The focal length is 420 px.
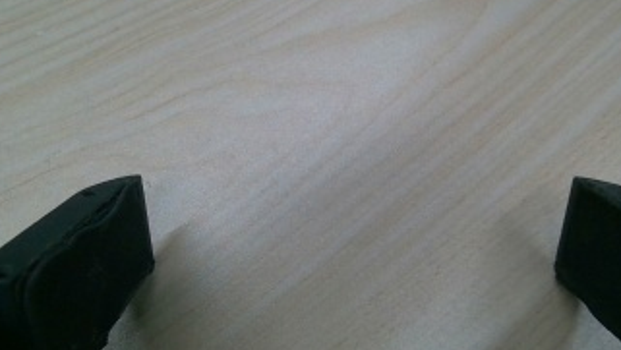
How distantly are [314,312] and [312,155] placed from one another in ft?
0.13

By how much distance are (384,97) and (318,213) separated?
39 millimetres

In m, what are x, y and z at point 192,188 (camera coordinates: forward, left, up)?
(0.109, 0.030, -0.003)

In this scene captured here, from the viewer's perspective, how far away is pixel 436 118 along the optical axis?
114 mm

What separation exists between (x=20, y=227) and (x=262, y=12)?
0.09 meters

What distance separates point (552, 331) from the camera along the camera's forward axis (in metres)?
0.09

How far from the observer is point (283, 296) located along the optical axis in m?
0.10

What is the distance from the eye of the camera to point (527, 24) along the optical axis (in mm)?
127

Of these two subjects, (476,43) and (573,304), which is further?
(476,43)

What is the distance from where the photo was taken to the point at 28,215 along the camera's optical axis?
0.348 feet

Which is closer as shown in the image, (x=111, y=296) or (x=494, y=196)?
(x=111, y=296)

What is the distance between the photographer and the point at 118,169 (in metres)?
0.11

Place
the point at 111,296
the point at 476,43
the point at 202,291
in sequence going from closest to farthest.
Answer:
the point at 111,296, the point at 202,291, the point at 476,43

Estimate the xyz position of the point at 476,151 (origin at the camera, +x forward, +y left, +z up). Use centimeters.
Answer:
(11.0, -4.4, 0.6)

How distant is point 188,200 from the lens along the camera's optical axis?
10.8 centimetres

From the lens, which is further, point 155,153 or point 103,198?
point 155,153

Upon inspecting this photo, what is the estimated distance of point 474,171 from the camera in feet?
0.35

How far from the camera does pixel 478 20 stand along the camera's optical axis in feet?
0.42

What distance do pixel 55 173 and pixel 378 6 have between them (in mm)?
105

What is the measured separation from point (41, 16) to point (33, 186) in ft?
0.20

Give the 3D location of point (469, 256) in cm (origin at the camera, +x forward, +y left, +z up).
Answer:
(9.8, -3.7, -1.9)

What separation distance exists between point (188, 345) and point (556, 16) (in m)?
0.14

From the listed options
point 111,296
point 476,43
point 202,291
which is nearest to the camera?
point 111,296
